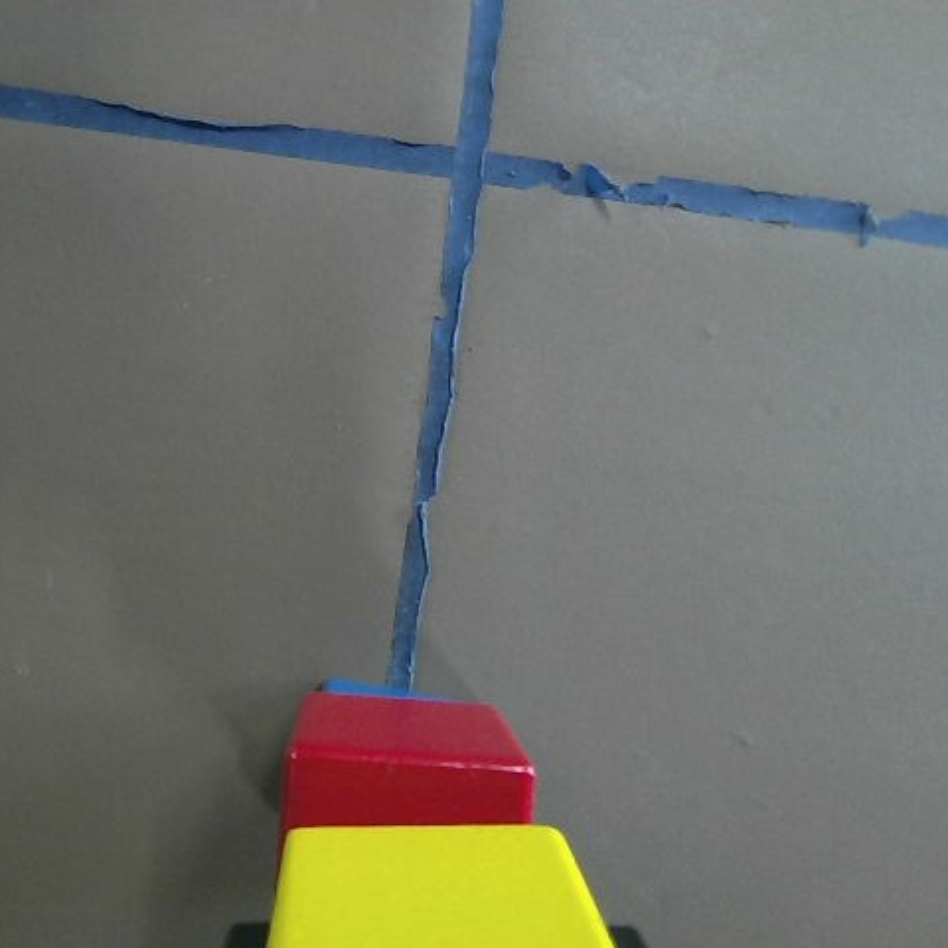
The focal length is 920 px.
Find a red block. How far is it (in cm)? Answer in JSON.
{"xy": [372, 761], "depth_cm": 18.7}
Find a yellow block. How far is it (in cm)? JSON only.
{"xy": [358, 887], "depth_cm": 14.5}
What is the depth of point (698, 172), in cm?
28.5
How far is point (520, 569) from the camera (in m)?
0.283
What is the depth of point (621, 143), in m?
0.284
